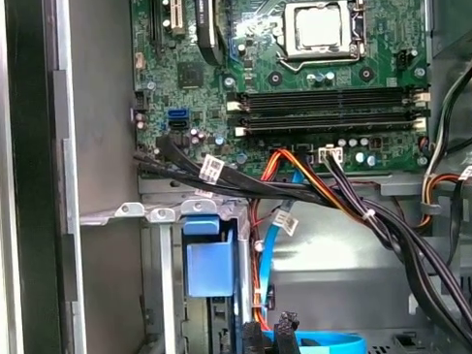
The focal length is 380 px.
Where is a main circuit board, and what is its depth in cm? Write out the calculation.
Pixel: (267, 51)
Edges: (134, 63), (426, 63)
Size in the image = 426 - 134 = 292 px
Actual size ~ 24.5 cm
Distance = focal length * actual size / size in the image = 380 * 24.5 / 292 = 31.9 cm
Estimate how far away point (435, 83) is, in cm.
32.5
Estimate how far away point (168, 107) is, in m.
0.33
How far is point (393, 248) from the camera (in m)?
0.26
